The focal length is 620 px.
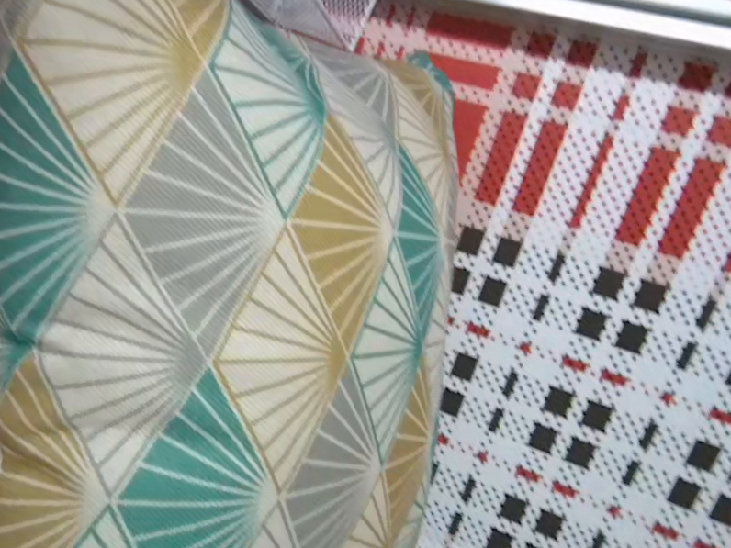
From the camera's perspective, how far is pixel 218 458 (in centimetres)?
26.9

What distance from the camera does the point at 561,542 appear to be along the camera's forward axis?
0.597 m

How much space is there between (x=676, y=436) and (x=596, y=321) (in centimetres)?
10.5

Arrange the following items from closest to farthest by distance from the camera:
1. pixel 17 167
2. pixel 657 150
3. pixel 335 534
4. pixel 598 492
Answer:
pixel 17 167 → pixel 335 534 → pixel 657 150 → pixel 598 492

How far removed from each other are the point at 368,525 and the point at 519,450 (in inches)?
10.62

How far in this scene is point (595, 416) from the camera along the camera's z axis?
58.3 cm

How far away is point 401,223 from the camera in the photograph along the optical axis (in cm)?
36.6

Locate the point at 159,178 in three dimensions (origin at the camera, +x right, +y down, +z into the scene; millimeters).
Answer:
(-88, -38, 253)

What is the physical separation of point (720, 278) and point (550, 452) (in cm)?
17.9

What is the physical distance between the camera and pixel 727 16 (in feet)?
1.660

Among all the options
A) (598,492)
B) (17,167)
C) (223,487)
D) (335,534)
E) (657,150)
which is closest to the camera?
(17,167)

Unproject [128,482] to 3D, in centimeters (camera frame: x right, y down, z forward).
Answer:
(-10.3, 8.6, 25.0)

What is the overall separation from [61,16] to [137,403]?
15.2 centimetres

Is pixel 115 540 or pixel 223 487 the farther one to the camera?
pixel 223 487

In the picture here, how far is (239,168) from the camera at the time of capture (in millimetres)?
276

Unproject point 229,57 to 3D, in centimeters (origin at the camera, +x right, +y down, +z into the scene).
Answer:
(-6.2, -9.0, 27.6)

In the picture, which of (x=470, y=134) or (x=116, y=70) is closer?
(x=116, y=70)

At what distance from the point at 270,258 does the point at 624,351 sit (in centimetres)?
38.3

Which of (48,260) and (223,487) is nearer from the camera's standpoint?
(48,260)

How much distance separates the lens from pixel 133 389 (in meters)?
0.251

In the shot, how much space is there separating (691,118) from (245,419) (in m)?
0.428

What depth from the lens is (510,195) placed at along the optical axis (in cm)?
57.1

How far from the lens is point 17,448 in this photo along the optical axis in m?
0.246
